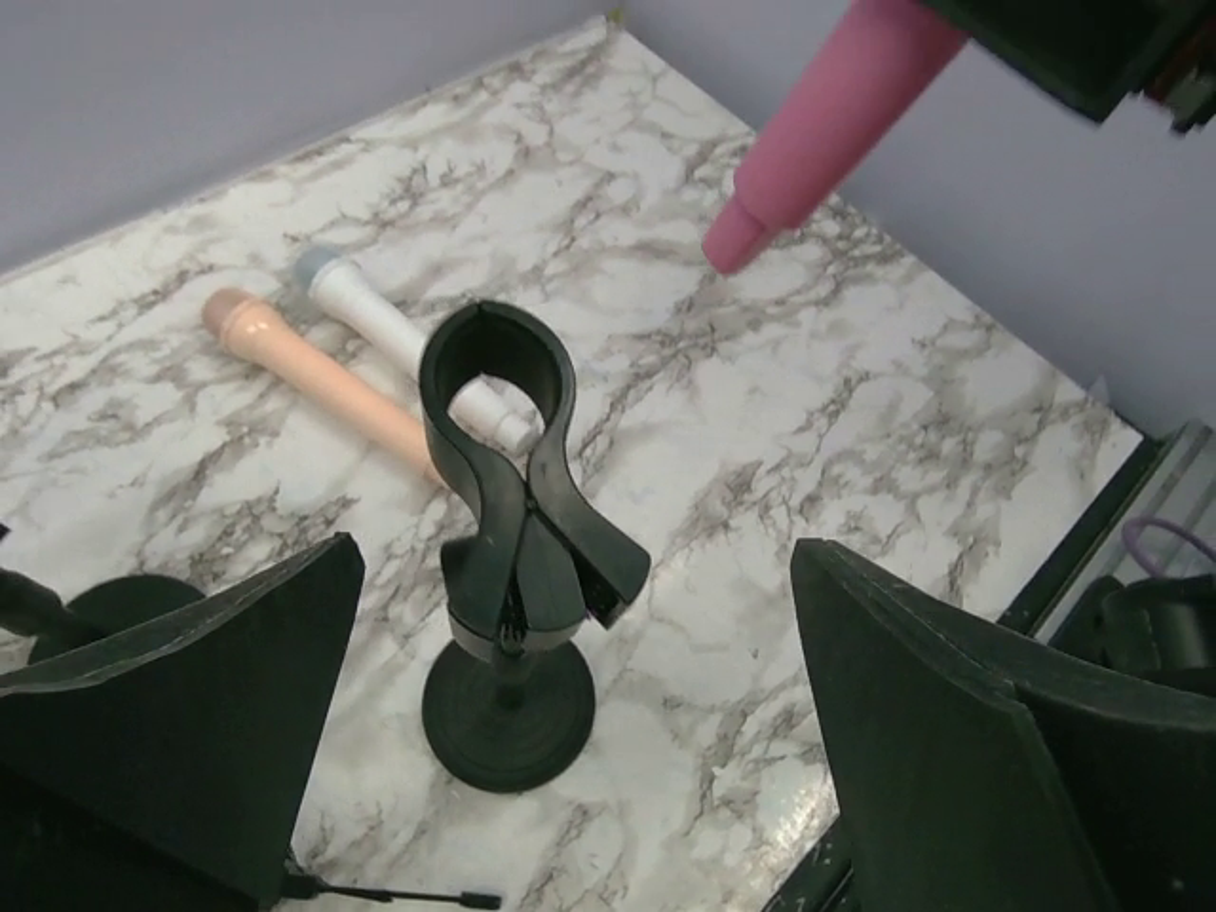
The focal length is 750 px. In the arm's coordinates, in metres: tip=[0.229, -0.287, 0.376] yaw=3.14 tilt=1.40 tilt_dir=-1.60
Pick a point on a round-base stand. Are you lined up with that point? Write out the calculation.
Round-base stand: pixel (500, 736)
Going straight down, the gripper lands at: (564, 624)
Gap right in the picture ≈ -0.016 m
Gap up in the picture ≈ 0.026 m (measured parallel to the ground, though from here the point appears below the landing spot)
Picture right, in the arm's axes = (cos(yaw), sin(yaw)) = (cos(3.14), sin(3.14)) = (-1.000, 0.002)
Picture up, in the arm's axes = (-sin(yaw), cos(yaw)) = (-0.002, -1.000)
Move = gap right × picture right + gap up × picture up = -0.016 × (-1.000, 0.002) + 0.026 × (-0.002, -1.000) = (0.016, -0.026) m
Target = tip + move = (0.229, -0.287) + (0.016, -0.026) = (0.245, -0.313) m
Distance to move = √(0.016² + (-0.026)²) = 0.031 m
Lined up (within 0.02 m)? 0.031 ≥ 0.02, so no
